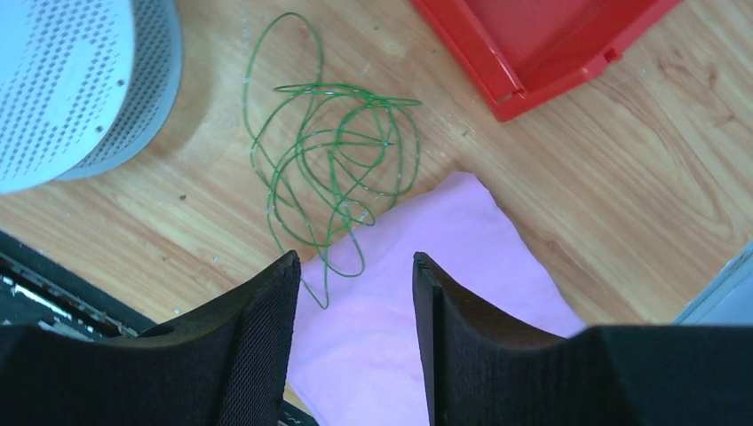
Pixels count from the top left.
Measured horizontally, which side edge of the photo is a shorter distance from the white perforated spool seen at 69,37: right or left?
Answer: Left
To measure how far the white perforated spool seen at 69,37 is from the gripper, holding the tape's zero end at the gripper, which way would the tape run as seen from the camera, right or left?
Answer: Left
